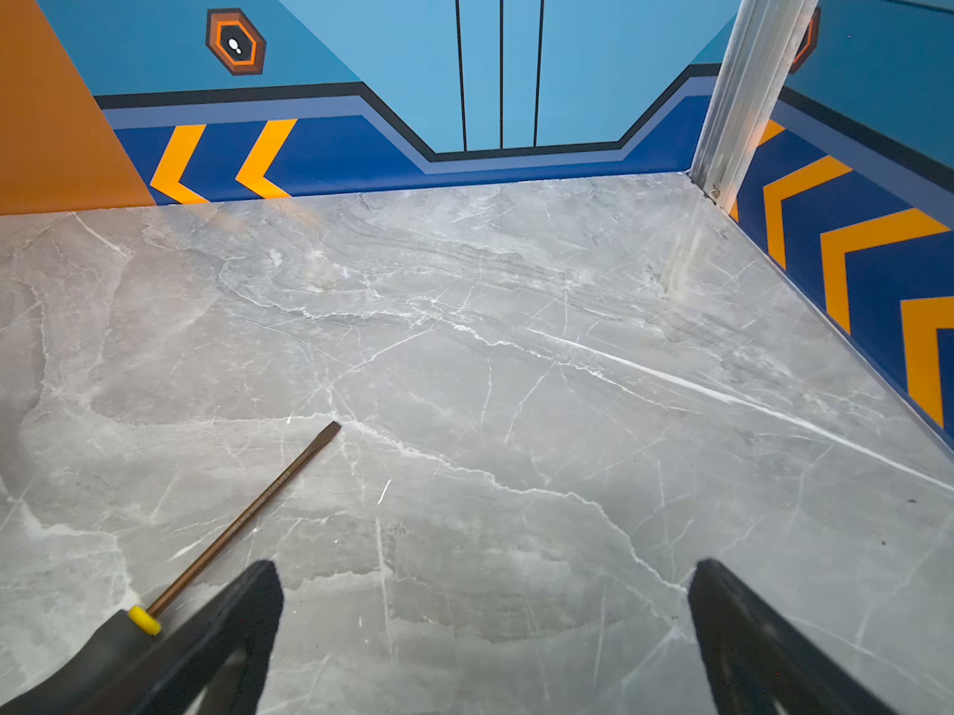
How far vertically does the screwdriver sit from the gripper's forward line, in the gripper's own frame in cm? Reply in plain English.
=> The gripper's vertical error to the screwdriver, expressed in its own frame, is 6.2 cm down.
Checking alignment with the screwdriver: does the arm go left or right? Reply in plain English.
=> To center on the screwdriver, the arm must translate left.
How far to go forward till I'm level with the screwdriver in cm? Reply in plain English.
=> Only counting the approach direction, the screwdriver is forward of the fingertip plane by 2.4 cm.
